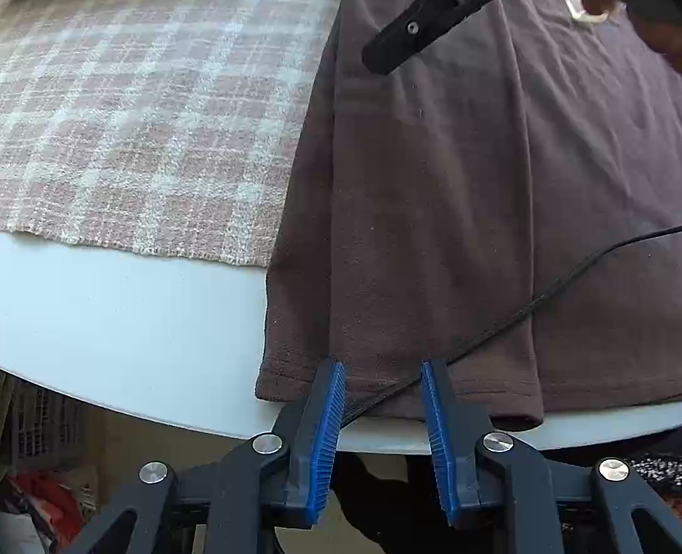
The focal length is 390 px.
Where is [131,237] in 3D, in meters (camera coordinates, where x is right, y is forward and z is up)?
(-0.100, 0.161, 0.018)

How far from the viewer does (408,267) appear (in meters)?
0.17

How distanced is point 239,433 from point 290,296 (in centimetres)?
6.3

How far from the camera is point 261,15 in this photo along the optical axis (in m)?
0.20

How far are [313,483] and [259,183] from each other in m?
0.14

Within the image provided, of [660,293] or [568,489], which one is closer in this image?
[568,489]

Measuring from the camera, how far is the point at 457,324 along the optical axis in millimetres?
167

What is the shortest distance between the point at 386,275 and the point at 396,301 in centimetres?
1.2

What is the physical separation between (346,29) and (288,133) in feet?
0.24

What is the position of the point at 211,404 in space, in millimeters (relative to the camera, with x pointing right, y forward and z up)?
(-56, 151, -54)

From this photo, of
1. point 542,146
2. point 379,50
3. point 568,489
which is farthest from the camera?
point 542,146

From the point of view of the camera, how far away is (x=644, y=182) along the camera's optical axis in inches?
8.35

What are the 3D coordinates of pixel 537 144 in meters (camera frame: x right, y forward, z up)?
(0.117, 0.199, 0.080)

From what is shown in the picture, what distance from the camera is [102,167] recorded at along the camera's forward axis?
16.7 centimetres

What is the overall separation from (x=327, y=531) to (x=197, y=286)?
1009 mm

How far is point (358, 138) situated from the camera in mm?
176

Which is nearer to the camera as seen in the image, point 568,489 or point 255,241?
point 568,489

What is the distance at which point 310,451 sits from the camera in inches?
3.14

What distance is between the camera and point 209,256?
16.4cm

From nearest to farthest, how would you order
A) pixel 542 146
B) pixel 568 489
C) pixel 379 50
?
1. pixel 568 489
2. pixel 379 50
3. pixel 542 146

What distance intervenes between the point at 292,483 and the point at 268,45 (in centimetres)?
22.1

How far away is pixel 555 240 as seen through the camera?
18.6 cm
